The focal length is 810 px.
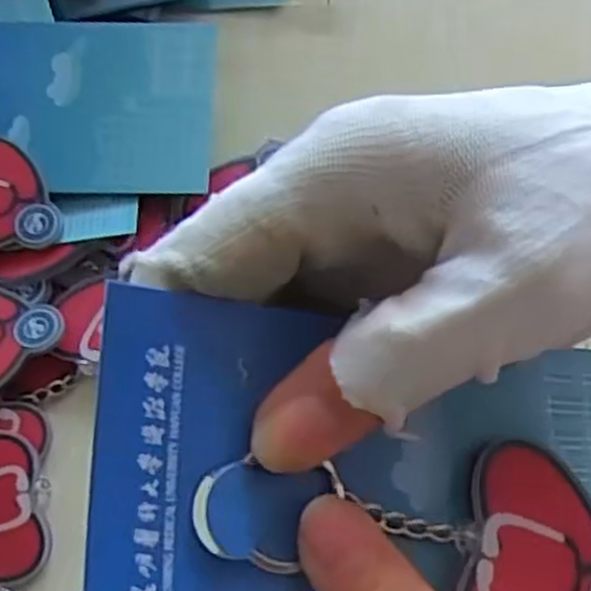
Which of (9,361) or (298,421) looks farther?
(9,361)

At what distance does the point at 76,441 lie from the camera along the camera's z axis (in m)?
0.31

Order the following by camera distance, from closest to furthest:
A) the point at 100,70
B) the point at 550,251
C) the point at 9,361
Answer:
the point at 550,251 → the point at 9,361 → the point at 100,70

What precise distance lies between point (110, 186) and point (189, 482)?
0.22 metres

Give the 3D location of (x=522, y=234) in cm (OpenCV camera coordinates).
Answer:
(4.0, -1.1, 14.1)

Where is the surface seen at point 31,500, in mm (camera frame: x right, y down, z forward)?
(-93, 72, 286)

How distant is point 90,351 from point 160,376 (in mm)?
177

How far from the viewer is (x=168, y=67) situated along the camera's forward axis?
355 mm

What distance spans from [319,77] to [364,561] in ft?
0.89

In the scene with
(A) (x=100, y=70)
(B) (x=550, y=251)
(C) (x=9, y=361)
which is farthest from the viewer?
(A) (x=100, y=70)

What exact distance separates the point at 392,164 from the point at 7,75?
0.26 metres

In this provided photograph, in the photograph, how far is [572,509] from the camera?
0.18 meters

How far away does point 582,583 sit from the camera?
6.92 inches

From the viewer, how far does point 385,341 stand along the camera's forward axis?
0.468 ft

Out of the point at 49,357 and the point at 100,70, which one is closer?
the point at 49,357

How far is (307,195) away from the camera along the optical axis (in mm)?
149

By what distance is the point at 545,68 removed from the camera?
1.196ft

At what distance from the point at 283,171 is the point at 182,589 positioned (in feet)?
0.25

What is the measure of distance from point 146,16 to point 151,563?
31.8 cm

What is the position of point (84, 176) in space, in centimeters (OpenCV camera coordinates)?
(-8.7, -4.9, 34.2)

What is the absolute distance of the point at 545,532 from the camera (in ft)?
0.58

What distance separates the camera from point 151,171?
13.37 inches
